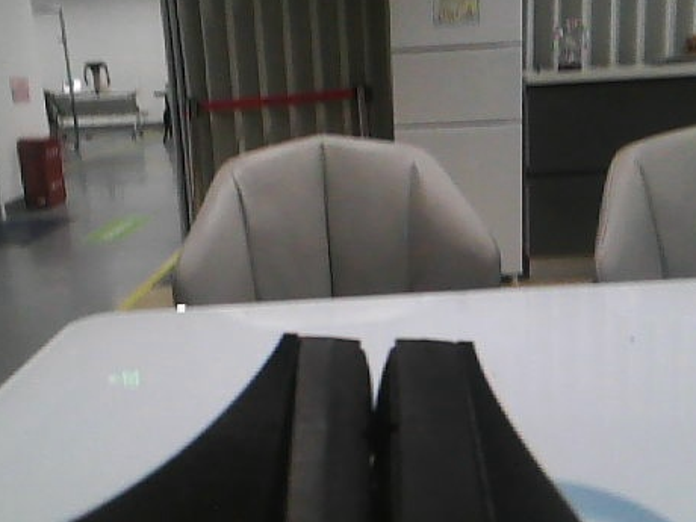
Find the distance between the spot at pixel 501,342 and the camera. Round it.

About 0.76 m

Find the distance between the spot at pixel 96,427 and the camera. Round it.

About 0.64 m

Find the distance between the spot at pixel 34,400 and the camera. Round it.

About 0.70 m

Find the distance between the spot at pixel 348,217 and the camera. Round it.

About 1.19 m

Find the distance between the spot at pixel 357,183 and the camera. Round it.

About 1.19 m

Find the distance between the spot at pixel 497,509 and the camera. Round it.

About 0.08 m

